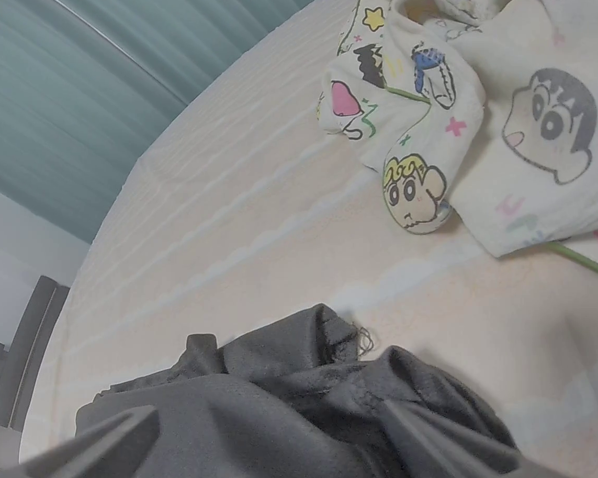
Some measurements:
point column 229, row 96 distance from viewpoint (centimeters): 61.3
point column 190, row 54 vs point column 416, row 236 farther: point column 190, row 54
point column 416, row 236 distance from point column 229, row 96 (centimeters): 62.9
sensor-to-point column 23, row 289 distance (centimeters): 145.0
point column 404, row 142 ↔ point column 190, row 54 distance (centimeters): 152.6
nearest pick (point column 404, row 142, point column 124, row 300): point column 404, row 142
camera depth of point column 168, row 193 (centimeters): 45.7
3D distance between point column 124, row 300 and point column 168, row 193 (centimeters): 21.5
